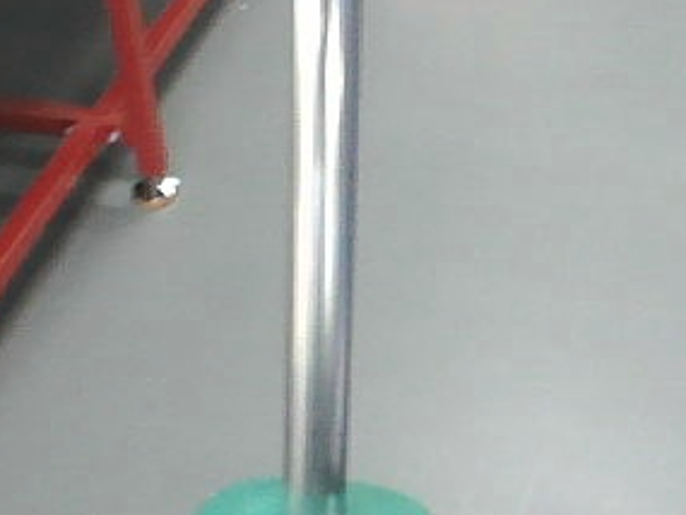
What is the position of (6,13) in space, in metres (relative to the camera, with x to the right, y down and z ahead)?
(-0.731, -0.530, 2.601)

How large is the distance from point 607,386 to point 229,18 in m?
1.25

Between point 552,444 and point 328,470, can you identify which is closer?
point 328,470

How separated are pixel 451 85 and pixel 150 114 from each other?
64.3 centimetres

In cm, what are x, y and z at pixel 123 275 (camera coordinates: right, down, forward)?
(-34.6, 2.9, 187.9)

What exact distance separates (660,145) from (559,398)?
653mm

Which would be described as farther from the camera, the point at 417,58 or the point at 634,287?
the point at 417,58

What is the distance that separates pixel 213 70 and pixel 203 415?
93.1 cm

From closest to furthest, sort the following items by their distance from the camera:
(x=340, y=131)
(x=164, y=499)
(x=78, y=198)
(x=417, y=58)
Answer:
(x=340, y=131)
(x=164, y=499)
(x=78, y=198)
(x=417, y=58)

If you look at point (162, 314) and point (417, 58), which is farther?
point (417, 58)

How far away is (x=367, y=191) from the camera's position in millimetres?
2007

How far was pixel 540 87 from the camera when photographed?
226.7 cm

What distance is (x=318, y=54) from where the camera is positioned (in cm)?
10.4

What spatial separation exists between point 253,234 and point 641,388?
0.67 metres

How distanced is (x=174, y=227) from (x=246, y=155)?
0.764 ft

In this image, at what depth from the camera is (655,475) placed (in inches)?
60.63

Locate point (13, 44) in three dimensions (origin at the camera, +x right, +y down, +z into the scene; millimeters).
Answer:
(-689, -445, 2501)

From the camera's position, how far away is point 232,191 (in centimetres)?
204.3

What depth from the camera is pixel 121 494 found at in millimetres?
1540

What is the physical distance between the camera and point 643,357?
5.591ft

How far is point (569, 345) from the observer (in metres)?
1.73

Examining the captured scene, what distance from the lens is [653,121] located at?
7.109ft

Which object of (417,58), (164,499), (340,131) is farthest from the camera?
(417,58)
